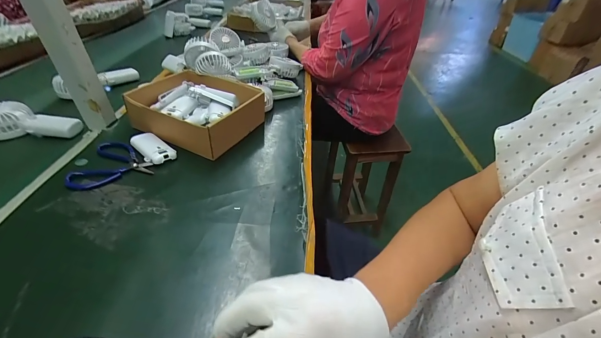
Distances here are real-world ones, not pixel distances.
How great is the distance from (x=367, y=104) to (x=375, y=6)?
0.885ft

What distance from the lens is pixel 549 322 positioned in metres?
0.173

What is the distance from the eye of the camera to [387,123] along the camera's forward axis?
0.906m

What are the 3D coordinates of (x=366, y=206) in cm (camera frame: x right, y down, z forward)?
(34.7, 19.8, 143.9)

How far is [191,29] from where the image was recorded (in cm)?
102.6

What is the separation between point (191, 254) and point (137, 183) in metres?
0.163

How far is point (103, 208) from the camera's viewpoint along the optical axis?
382 mm

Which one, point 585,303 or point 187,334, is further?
point 187,334

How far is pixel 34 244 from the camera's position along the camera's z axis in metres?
0.330

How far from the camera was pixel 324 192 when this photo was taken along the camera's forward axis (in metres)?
1.358

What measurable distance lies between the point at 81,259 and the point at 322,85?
73.7 centimetres

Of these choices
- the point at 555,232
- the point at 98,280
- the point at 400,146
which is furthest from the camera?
the point at 400,146

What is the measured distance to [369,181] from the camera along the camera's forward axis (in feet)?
4.463

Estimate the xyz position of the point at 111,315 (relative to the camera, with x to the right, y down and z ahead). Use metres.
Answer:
(-0.200, 0.155, 0.289)

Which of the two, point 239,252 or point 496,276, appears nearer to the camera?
point 496,276

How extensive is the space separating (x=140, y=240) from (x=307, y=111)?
436 millimetres

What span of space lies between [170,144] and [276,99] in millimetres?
284

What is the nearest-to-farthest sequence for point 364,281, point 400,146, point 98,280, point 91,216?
point 364,281, point 98,280, point 91,216, point 400,146

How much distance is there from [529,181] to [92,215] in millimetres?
498

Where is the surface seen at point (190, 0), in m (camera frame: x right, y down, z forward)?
(-0.527, -0.812, 1.312)

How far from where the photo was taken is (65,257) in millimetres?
322

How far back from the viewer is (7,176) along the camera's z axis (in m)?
0.506

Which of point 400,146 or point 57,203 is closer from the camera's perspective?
point 57,203
